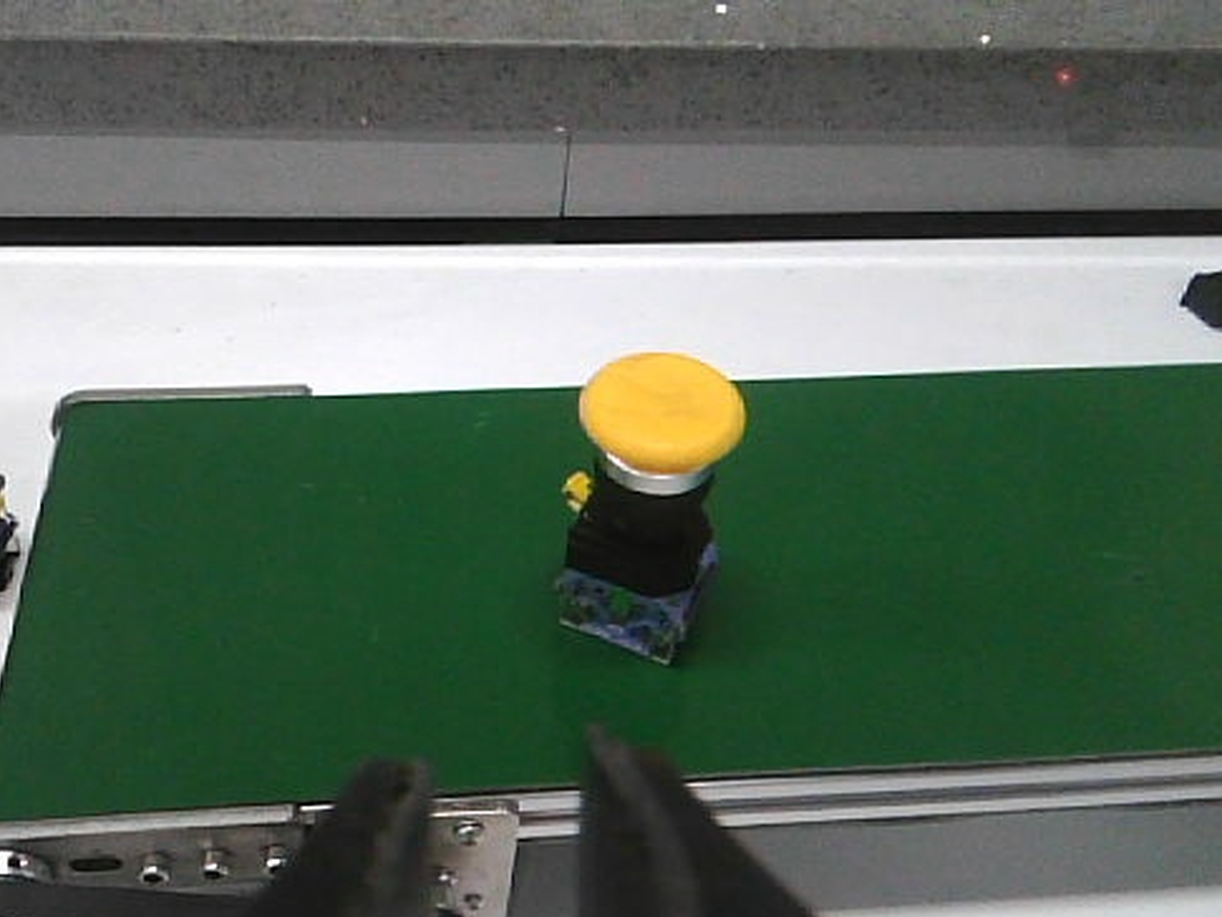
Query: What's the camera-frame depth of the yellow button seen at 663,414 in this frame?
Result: 28.2 centimetres.
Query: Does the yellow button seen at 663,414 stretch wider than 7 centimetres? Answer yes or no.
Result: No.
